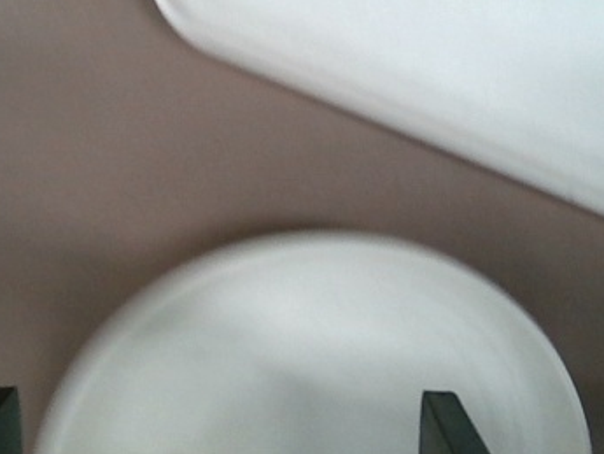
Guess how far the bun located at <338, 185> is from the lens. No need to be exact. no bun in this image
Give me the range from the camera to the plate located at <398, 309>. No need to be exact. 25 centimeters
